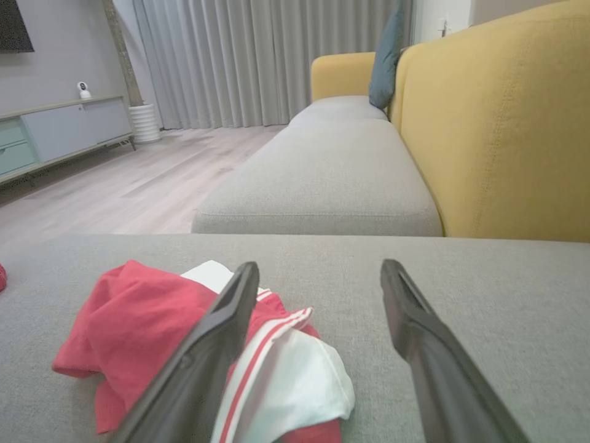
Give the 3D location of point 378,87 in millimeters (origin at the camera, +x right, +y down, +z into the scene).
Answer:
(472, -754, 1732)

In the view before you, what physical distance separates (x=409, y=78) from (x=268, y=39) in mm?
2647

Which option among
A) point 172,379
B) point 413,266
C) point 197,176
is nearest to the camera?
point 172,379

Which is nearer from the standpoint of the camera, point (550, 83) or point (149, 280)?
point (149, 280)

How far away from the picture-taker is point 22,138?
206.4 cm

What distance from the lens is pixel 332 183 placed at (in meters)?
0.710

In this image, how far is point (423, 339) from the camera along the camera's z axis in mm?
72

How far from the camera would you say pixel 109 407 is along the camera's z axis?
223mm

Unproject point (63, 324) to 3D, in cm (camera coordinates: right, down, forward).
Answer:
(-24.8, 11.1, 32.6)

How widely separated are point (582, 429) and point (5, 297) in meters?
0.612

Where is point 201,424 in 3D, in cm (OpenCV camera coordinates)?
(-1.9, 4.2, 6.0)

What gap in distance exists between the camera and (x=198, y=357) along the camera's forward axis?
2.73 inches

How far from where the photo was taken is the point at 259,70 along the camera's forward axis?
3616 millimetres

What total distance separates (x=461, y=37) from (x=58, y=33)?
3292 millimetres

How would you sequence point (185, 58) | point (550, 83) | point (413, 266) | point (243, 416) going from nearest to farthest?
point (243, 416)
point (413, 266)
point (550, 83)
point (185, 58)

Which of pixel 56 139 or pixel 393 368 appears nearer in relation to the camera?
pixel 393 368

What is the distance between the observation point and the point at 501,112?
45.4 centimetres

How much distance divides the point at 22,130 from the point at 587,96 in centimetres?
278.0

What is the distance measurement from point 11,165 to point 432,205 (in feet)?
8.260

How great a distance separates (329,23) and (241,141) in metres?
1.583

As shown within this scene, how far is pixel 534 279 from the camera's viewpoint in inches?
12.49

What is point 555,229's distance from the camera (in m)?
0.480
